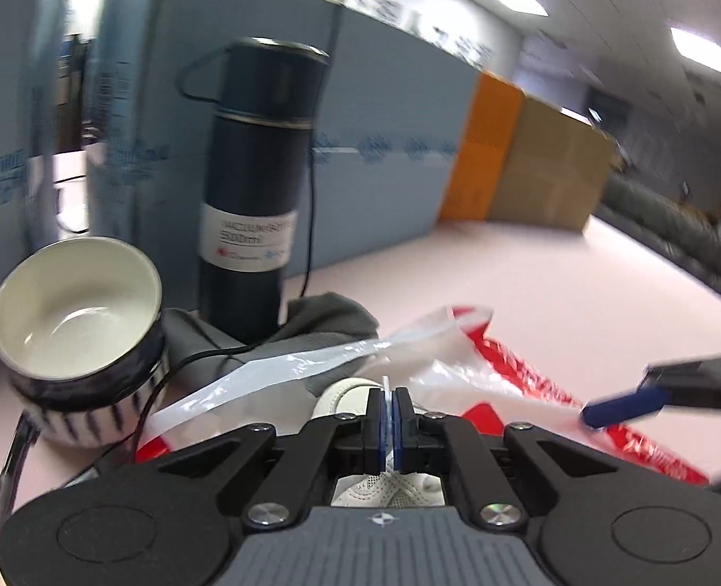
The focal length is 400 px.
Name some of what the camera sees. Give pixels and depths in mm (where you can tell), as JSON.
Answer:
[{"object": "pink table", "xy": [568, 298], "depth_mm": 555}, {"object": "sneaker", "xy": [382, 488]}, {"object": "black cable", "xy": [188, 360]}, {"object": "grey cloth", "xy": [329, 313], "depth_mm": 289}, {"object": "dark thermos", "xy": [255, 181], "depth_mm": 227}]

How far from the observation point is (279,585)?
4.2 centimetres

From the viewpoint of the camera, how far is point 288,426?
0.735 ft

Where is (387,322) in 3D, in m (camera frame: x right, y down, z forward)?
(0.027, 0.029, 0.391)

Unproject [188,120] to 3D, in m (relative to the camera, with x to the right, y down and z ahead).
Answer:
(-0.120, -0.119, 0.239)

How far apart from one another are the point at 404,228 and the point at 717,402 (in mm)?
460

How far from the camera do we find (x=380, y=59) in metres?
0.350

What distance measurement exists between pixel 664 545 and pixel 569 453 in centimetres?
4.0

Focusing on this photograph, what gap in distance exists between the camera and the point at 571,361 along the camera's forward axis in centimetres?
39.9

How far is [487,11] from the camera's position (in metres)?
4.594

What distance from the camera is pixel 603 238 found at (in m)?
1.032

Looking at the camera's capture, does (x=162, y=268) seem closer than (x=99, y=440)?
No

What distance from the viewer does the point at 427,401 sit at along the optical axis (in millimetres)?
287

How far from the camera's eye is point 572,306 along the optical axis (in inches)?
20.79

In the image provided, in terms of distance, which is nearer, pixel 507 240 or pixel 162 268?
pixel 162 268

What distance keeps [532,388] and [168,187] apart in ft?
1.134

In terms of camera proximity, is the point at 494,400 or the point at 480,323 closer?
the point at 494,400

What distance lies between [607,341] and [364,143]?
15.86 inches
